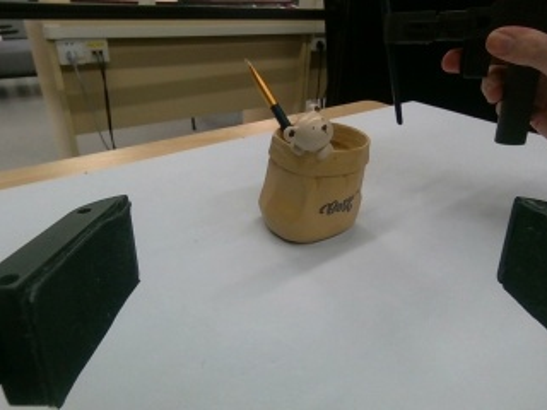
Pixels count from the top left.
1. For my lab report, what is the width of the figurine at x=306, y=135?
3.0cm
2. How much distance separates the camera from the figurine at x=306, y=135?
24.6cm
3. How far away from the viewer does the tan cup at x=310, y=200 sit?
27.4cm
